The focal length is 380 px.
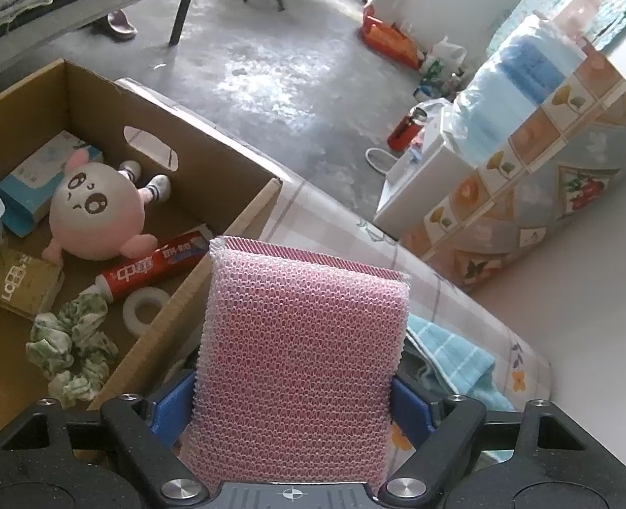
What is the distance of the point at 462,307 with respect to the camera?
1.516 ft

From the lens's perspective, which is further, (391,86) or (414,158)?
(391,86)

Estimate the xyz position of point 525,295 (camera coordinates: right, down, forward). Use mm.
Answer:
(418, 72, 665)

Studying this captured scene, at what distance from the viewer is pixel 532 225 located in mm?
600

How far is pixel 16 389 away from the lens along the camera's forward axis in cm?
22.4

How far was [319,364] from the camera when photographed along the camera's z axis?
113 millimetres

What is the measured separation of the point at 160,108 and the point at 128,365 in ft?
0.748

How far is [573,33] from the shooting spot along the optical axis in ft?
1.892

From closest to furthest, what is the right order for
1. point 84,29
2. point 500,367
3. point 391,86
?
point 500,367 → point 84,29 → point 391,86

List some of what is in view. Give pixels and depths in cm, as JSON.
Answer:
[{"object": "cardboard box", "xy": [201, 155], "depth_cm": 32.0}]

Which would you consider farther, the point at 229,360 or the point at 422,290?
the point at 422,290

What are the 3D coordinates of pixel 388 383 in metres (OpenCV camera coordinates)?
(0.025, 0.042, 0.120)

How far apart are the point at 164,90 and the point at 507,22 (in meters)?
1.699

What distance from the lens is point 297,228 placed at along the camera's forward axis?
0.422m

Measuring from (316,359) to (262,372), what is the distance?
1.7 centimetres

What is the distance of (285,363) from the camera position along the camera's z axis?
11.2cm

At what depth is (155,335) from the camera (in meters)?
0.201

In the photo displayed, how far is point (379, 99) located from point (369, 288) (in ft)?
5.245
